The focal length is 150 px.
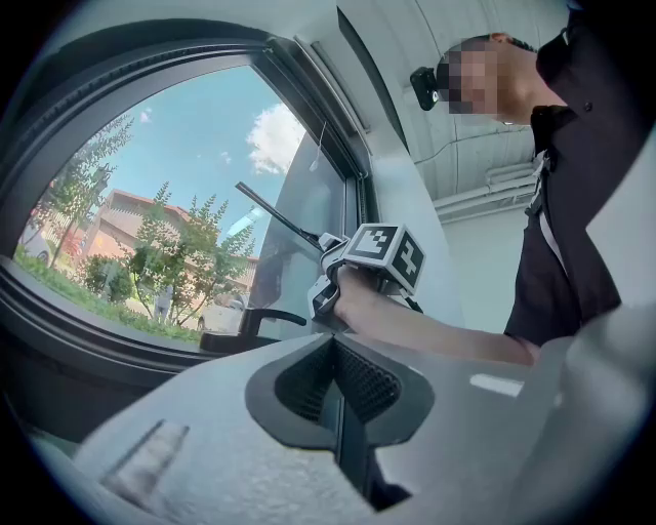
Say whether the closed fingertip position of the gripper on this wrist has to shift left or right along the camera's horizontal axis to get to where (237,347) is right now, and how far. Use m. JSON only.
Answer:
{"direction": "left", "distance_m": 0.119}

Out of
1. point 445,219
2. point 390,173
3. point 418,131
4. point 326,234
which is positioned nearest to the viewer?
point 326,234

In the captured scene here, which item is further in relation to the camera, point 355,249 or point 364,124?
point 364,124

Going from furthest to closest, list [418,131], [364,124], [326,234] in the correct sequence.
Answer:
[418,131], [364,124], [326,234]

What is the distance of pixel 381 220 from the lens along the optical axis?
2.022 ft

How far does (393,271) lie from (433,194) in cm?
240.9

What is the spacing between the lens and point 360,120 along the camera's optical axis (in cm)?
92.1

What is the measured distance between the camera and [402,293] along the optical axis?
0.544 ft

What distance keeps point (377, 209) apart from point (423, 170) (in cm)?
151.2

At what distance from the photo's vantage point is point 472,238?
63.99 inches

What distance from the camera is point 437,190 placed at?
181.0 cm

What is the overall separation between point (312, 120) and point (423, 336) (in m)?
0.707

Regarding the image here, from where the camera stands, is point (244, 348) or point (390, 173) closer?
point (244, 348)

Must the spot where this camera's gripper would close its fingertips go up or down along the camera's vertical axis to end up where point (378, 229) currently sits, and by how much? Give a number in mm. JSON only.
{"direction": "up", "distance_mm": 91}

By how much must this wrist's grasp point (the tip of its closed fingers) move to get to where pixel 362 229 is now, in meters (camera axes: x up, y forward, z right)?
(0.095, 0.097, 0.036)

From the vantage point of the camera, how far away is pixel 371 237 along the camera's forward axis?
18.7cm

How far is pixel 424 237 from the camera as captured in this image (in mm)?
491

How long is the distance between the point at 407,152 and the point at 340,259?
0.875 meters

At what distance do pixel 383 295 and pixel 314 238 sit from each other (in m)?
0.213

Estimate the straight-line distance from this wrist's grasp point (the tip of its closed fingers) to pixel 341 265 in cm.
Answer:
10.1

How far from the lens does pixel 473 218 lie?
167.6cm

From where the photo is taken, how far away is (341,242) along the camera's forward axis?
22.9 cm

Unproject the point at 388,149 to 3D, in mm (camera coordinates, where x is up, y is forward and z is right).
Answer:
(666, 788, 353)

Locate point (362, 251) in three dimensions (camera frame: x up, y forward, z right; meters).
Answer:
(0.009, 0.181, 0.038)

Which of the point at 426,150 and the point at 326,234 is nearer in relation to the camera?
the point at 326,234

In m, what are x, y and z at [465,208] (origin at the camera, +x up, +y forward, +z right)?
(0.654, 1.569, 1.747)

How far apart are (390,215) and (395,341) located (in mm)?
566
